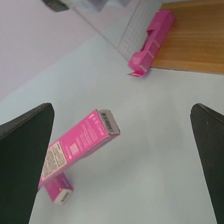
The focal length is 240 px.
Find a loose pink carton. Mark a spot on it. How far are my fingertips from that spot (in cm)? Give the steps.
Where the fingertips would meet: at (121, 109), depth ≈ 14.9 cm
Loose pink carton: at (58, 187), depth ≈ 51.8 cm
Ahead = object depth - fingertip depth = 51.8 - 14.9 = 36.9 cm
Right of the fingertips ≈ -14.0 cm
Down from the fingertips ≈ 21.2 cm
Distance = sqrt(ahead^2 + right^2 + down^2) = sqrt(36.9^2 + (-14.0)^2 + 21.2^2) = 44.8 cm
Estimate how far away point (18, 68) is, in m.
0.873
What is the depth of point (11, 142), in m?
0.096
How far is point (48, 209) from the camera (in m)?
0.547
